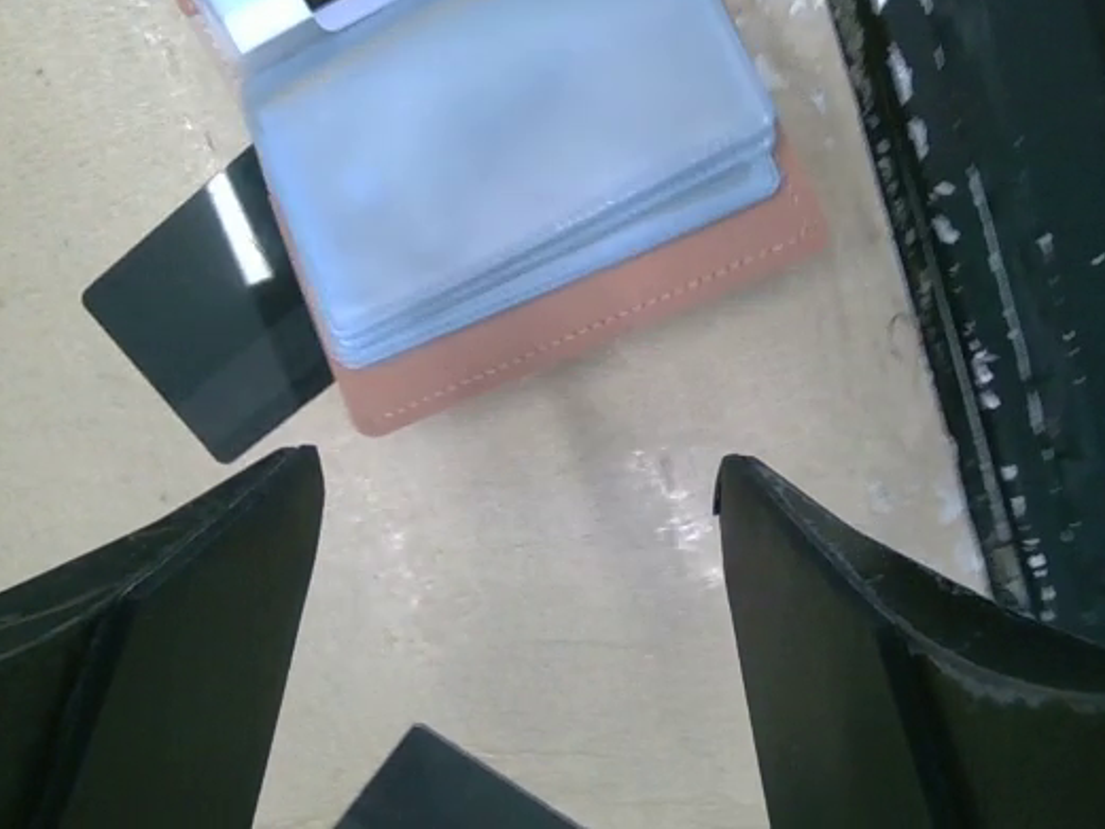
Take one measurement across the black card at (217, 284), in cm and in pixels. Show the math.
True size ≈ 5.3 cm
Opposite edges: (164, 222), (313, 396)
Size in pixels = √((313 - 164)² + (396 - 222)²) = 229 px
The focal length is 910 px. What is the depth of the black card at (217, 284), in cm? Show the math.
Depth = focal length · true size / size in pixels = 910 · 5.3 / 229 = 21.1 cm
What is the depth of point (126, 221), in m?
0.211
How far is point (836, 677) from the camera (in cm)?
8.6
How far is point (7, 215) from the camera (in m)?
0.213
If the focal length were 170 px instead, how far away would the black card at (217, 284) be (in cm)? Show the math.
Depth = focal length · true size / size in pixels = 170 · 5.3 / 229 = 3.9 cm
